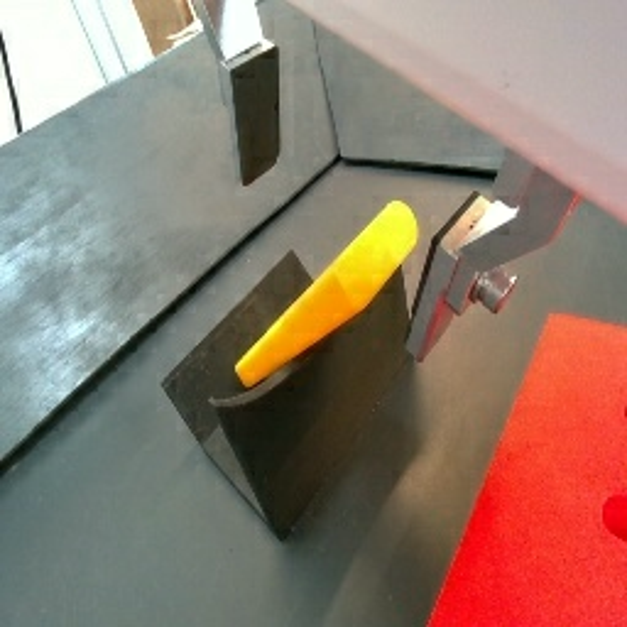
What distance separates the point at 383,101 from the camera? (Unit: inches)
16.9 inches
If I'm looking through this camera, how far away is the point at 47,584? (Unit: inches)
8.7 inches
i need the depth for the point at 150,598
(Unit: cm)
19.4 centimetres
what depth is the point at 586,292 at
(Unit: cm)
22.6 centimetres
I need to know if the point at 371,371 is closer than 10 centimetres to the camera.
no
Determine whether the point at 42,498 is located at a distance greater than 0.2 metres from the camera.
yes
